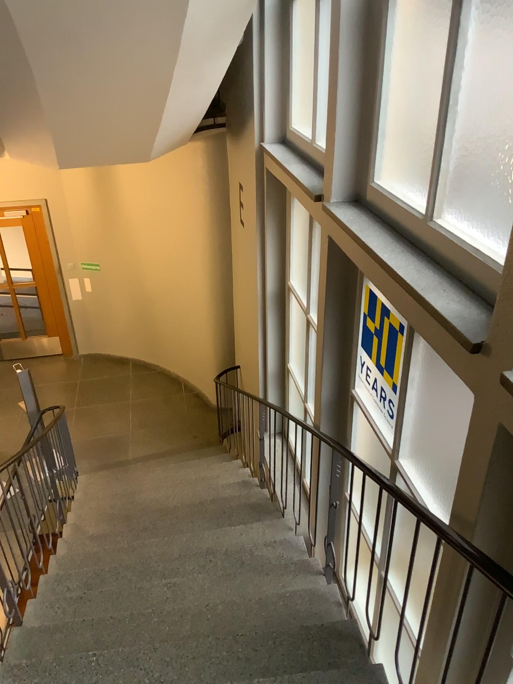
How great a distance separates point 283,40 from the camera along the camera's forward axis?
13.3 feet

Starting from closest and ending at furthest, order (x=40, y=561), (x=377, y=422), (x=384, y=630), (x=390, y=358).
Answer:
1. (x=384, y=630)
2. (x=390, y=358)
3. (x=377, y=422)
4. (x=40, y=561)

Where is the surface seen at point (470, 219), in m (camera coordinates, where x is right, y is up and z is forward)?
(0.76, 0.41, 2.01)

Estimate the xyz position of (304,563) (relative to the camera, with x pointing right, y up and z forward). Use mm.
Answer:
(292, -1361, 3363)

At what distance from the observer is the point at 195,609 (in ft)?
9.27

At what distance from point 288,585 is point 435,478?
1096mm

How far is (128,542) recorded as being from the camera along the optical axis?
377 centimetres

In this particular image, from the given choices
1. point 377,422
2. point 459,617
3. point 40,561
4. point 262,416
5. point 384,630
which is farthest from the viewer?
point 262,416

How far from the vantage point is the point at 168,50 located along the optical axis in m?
2.95

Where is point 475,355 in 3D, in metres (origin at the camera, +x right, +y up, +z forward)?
(0.67, -0.06, 1.73)

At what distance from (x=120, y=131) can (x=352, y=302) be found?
6.96ft

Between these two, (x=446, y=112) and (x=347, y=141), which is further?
(x=347, y=141)

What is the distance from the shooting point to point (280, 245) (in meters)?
4.85

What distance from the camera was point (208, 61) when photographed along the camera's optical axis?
10.9 feet

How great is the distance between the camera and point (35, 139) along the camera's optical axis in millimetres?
4215

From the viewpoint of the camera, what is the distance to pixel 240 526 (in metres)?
3.94

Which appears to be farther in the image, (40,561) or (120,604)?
(40,561)

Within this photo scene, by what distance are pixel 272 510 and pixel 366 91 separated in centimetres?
297

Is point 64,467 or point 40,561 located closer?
point 40,561

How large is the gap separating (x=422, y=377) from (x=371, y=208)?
0.87 metres

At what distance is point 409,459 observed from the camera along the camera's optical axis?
9.22 feet

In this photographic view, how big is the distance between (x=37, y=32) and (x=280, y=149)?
6.31 feet

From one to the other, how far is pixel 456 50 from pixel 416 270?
2.48 ft
